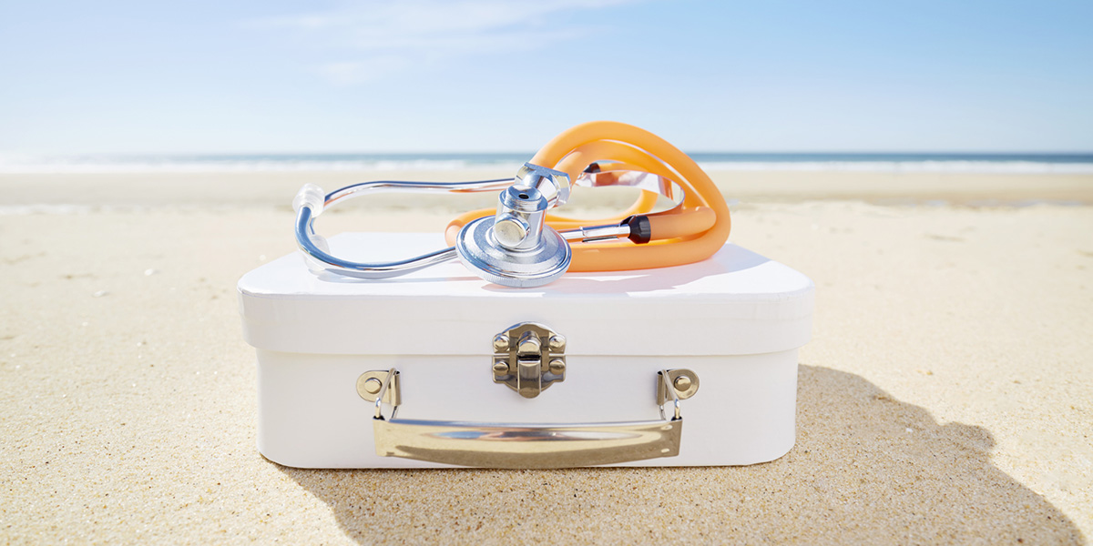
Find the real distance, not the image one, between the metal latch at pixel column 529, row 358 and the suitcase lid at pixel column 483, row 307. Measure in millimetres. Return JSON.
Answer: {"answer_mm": 26}
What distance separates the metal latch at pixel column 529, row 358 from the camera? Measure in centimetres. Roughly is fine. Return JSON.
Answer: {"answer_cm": 28}
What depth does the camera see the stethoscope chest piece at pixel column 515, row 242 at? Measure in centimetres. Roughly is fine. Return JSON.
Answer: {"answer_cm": 29}
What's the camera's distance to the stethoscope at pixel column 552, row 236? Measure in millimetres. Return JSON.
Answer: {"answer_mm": 313}
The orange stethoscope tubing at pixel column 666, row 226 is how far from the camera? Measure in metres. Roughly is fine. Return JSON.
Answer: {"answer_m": 0.33}
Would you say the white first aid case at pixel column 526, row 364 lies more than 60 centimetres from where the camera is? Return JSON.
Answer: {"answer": false}
